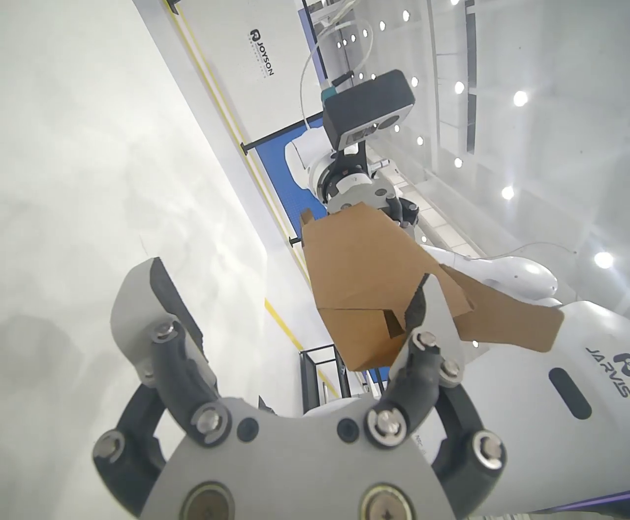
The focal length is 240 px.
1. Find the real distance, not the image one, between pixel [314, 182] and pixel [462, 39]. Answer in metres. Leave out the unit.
5.34
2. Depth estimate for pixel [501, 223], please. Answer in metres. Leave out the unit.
4.11
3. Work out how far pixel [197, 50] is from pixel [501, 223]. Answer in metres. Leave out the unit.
5.24
